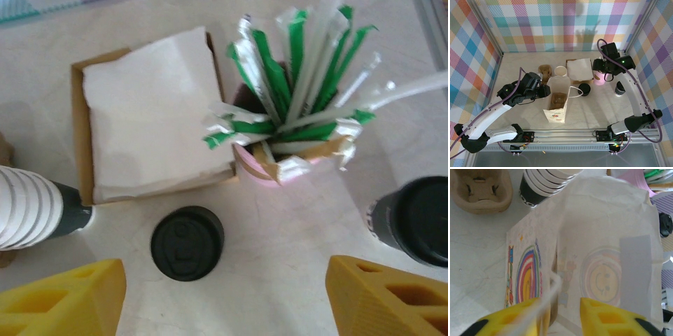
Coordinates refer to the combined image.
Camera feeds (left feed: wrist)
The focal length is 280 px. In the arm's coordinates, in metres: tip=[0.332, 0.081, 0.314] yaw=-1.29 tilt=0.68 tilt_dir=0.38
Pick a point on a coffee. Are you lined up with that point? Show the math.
Coffee: at (414, 218)
Going straight down, the gripper lands at: (242, 240)
Offset right in the picture ~ 0.164 m
Offset up in the picture ~ 0.023 m
Picture right, in the arm's axes = (cos(yaw), sin(yaw)) = (cos(-1.29), sin(-1.29)) = (0.277, -0.961)
Picture up, in the arm's axes = (-sin(yaw), cos(yaw)) = (0.961, 0.277)
Move = offset right * picture right + offset up * picture up = 0.164 * (0.277, -0.961) + 0.023 * (0.961, 0.277) = (0.068, -0.151) m
Target = tip + move = (0.332, 0.081) + (0.068, -0.151) = (0.400, -0.070) m
Distance to move = sqrt(0.068**2 + (-0.151)**2) = 0.166 m
Lined up (within 0.02 m)? 0.166 >= 0.02, so no
